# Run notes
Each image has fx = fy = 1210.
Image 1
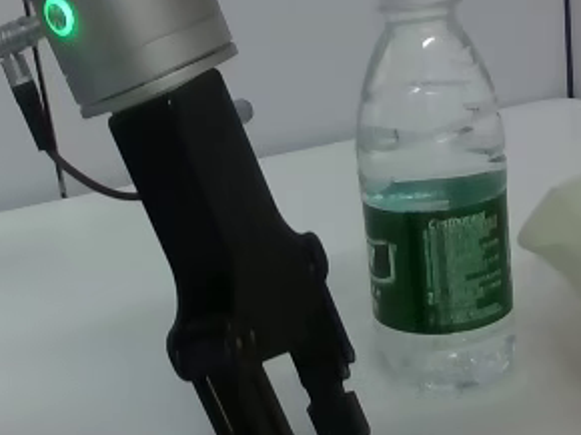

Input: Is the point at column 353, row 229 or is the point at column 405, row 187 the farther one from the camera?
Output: As for the point at column 353, row 229 and the point at column 405, row 187, the farther away is the point at column 353, row 229.
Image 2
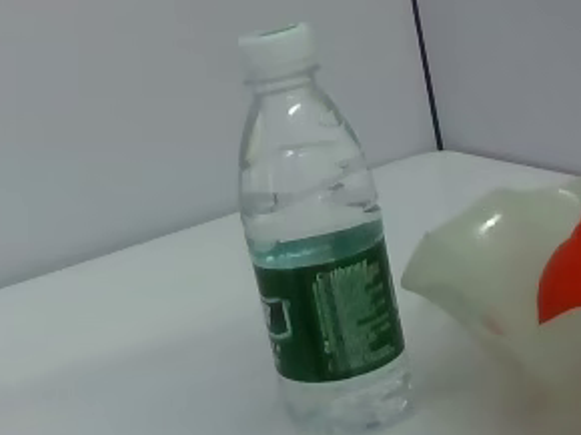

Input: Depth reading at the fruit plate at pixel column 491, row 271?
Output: The distance between the lens and the fruit plate at pixel column 491, row 271 is 60.7 centimetres.
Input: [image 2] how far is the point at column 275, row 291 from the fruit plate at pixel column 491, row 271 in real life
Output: The segment joining the fruit plate at pixel column 491, row 271 and the point at column 275, row 291 has a length of 13.6 centimetres.
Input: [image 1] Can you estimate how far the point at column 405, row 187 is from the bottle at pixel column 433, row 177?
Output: A straight line from the bottle at pixel column 433, row 177 to the point at column 405, row 187 would be 1.2 centimetres long.
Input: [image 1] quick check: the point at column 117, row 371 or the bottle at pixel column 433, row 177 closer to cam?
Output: Weighing the point at column 117, row 371 against the bottle at pixel column 433, row 177 for camera distance, the nearer is the bottle at pixel column 433, row 177.
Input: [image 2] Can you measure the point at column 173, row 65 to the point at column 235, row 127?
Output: Between the point at column 173, row 65 and the point at column 235, row 127, the distance is 7.0 centimetres.
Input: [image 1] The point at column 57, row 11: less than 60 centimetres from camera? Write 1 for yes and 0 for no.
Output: 1
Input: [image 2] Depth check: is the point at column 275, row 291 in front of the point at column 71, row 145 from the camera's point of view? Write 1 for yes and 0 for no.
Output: 1
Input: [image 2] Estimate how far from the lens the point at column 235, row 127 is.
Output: The distance between the camera and the point at column 235, row 127 comes out to 93.5 centimetres.
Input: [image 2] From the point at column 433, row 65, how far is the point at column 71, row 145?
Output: Between the point at column 433, row 65 and the point at column 71, row 145, the distance is 29.7 centimetres.
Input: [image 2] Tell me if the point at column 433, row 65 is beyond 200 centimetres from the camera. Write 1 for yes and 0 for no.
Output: 0
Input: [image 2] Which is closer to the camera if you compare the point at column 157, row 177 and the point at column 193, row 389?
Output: Of the point at column 193, row 389 and the point at column 157, row 177, the one nearer the lens is the point at column 193, row 389.
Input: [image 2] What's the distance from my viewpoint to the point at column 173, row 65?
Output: From where the picture was taken, the point at column 173, row 65 is about 90.6 centimetres away.
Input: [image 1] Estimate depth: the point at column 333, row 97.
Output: The camera is separated from the point at column 333, row 97 by 91.1 centimetres.
